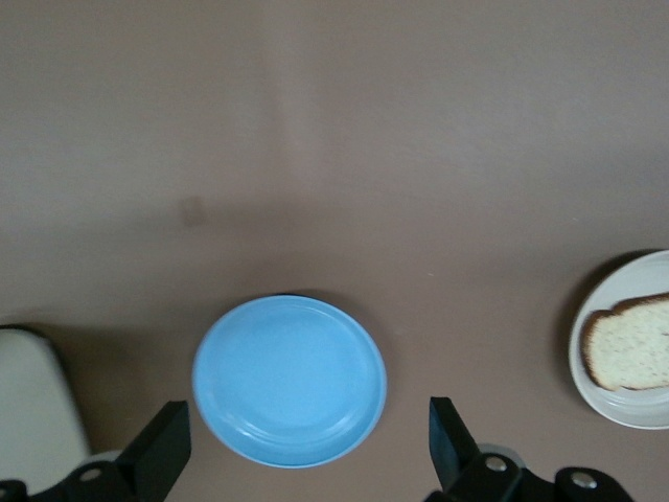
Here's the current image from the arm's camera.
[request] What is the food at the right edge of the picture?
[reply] A slice of bread
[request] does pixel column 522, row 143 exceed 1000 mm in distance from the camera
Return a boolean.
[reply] False
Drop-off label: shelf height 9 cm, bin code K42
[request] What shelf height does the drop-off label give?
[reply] 9 cm
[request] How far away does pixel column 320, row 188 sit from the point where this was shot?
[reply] 401 mm.
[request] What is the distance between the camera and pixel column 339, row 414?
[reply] 445 mm.
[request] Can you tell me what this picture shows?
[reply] A robot gripper's black fingers are over a brownish surface with an empty blue plate, a white plate holding a slice of bread, and a pale rounded object at the left.
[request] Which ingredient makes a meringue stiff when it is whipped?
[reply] Egg whites
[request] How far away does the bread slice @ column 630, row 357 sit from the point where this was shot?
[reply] 421 mm.
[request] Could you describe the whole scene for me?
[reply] An empty blue plate sits near the lower middle of a plain brownish surface, with two black gripper fingers reaching in from the bottom. At the right edge, a white plate holds a slice of bread and is partly cut off. A pale object with a rounded corner is partly visible at the lower left.
